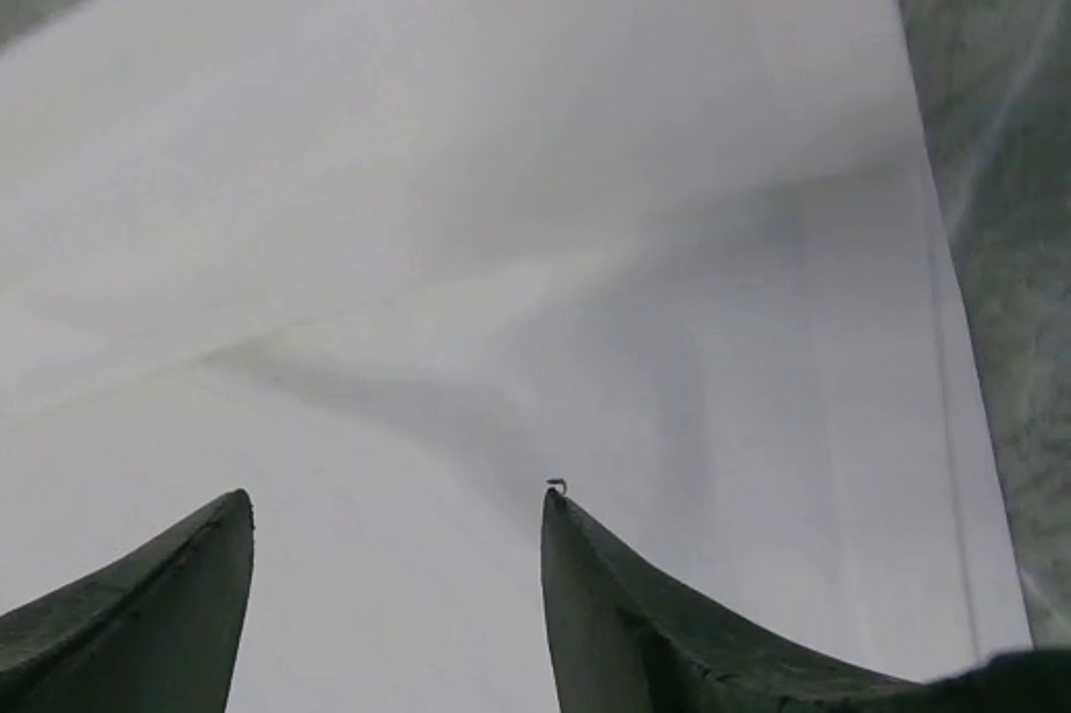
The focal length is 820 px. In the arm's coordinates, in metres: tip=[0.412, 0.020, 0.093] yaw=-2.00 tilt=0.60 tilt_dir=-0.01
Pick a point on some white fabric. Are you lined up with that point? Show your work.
White fabric: at (375, 225)
Going straight down, the gripper lands at: (482, 389)
Offset right in the picture ≈ -0.028 m
Offset up in the picture ≈ 0.043 m
Picture right, in the arm's axes = (cos(yaw), sin(yaw)) = (cos(-2.00), sin(-2.00)) = (-0.416, -0.909)
Picture up, in the arm's axes = (-sin(yaw), cos(yaw)) = (0.909, -0.416)
Move = offset right × picture right + offset up × picture up = -0.028 × (-0.416, -0.909) + 0.043 × (0.909, -0.416) = (0.051, 0.008) m
Goal = tip + move = (0.412, 0.020) + (0.051, 0.008) = (0.463, 0.028) m
Distance to move = √(0.051² + 0.008²) = 0.052 m
Lined up (within 0.02 m)? 0.052 ≥ 0.02, so no
